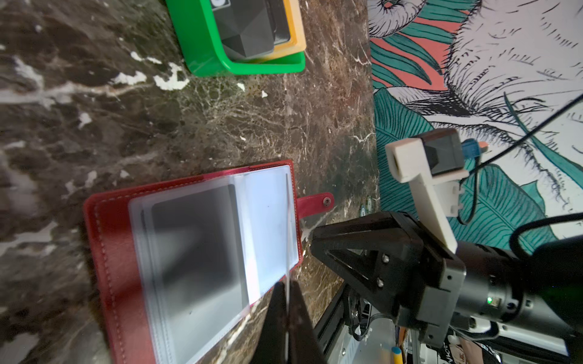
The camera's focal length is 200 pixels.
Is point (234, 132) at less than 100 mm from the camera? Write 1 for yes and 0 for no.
0
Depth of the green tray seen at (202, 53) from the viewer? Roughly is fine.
About 11 cm
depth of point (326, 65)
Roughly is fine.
About 31 cm
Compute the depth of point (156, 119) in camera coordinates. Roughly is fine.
About 12 cm
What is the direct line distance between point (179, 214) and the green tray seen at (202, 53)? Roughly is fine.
About 8 cm
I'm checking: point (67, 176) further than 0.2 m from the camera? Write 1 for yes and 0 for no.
0
